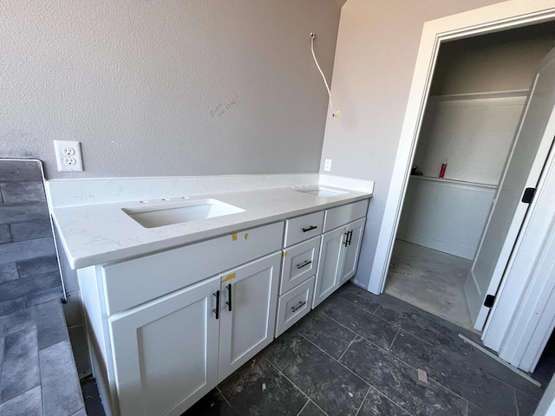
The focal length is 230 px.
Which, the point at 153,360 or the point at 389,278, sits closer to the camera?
the point at 153,360

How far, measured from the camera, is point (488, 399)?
1.13 metres

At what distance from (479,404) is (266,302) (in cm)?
115

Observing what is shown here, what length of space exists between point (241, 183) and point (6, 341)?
3.79 feet

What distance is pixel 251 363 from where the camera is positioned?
1.23 metres

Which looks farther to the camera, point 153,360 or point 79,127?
point 79,127

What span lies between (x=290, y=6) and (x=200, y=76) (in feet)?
2.74

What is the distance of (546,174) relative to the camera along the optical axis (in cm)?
123

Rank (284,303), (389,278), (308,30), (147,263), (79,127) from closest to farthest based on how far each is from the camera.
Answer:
(147,263), (79,127), (284,303), (308,30), (389,278)

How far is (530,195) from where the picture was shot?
51.3 inches

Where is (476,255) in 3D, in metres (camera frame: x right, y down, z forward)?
(1.80, 0.43, 2.05)

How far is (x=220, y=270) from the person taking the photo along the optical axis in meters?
0.87

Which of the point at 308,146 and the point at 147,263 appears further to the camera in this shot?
the point at 308,146

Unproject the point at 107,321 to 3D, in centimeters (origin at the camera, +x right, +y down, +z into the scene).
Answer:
(-46, 31, 62)

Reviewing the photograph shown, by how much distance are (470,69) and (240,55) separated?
9.08 ft

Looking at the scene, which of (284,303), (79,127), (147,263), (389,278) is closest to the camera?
(147,263)

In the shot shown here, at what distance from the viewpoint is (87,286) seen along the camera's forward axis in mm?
808

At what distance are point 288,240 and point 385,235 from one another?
105 centimetres

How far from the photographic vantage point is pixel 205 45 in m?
1.16

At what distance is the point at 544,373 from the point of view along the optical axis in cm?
129

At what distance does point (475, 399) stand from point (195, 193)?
179 cm

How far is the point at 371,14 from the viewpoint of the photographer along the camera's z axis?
5.46 ft

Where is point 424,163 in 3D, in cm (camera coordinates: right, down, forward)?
(197, -60, 304)
